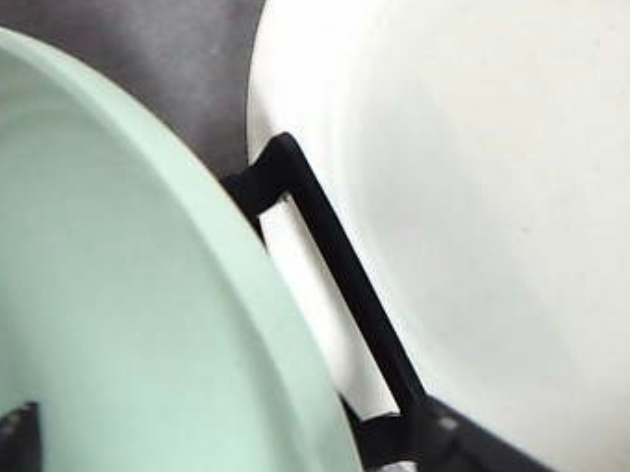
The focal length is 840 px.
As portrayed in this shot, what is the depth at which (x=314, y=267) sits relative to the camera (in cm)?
27.4

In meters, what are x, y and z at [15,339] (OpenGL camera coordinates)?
(-0.085, -0.029, -0.231)

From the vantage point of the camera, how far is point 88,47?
331 millimetres

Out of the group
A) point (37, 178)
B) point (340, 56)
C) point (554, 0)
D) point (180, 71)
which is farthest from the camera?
point (180, 71)

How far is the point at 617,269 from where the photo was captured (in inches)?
9.22

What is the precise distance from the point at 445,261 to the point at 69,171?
13.5 centimetres

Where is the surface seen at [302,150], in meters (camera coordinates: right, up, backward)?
(-0.004, 0.027, -0.270)

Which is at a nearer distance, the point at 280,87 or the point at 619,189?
the point at 619,189

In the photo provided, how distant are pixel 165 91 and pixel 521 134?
150mm

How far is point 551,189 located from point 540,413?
70 mm

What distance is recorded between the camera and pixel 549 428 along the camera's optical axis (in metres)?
0.261

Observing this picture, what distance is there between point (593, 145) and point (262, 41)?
10.5 cm

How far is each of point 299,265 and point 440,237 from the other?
46 mm

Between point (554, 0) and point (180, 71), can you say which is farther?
point (180, 71)

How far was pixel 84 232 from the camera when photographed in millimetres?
193

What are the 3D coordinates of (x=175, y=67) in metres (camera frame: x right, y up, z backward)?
(-0.056, 0.068, -0.336)

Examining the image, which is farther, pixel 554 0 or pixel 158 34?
pixel 158 34

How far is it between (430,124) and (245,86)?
4.02 inches

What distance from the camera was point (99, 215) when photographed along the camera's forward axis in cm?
18.8

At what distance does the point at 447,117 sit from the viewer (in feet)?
0.846

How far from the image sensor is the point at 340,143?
28.4cm

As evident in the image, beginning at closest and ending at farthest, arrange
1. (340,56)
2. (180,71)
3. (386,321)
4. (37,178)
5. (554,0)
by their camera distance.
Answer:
(37,178)
(554,0)
(386,321)
(340,56)
(180,71)

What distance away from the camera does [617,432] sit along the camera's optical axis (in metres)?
0.241
